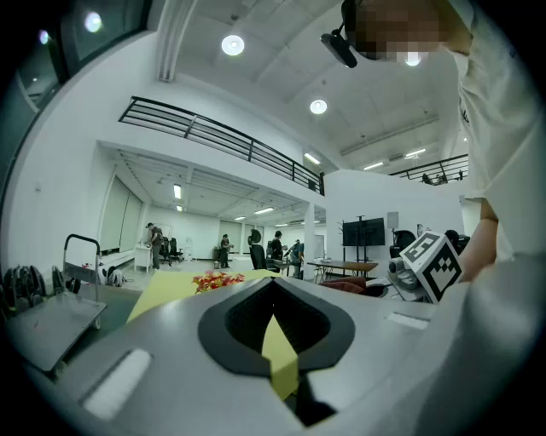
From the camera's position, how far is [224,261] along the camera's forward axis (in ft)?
17.279

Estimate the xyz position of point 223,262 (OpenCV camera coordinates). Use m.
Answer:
(-2.117, 2.059, 5.257)

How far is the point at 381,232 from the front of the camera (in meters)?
2.673

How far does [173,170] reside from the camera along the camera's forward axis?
2.681m

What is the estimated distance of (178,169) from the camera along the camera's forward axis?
2667 millimetres

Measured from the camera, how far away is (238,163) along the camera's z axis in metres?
2.613

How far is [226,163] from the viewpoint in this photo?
2.452 metres

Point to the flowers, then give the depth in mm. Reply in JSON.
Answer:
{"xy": [217, 279], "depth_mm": 360}

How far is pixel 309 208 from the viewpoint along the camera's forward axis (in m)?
3.987

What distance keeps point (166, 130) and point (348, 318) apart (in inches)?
131.20

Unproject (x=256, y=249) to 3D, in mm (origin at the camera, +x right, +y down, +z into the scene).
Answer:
(-187, 389, 1464)

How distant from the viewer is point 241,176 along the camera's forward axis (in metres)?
2.657
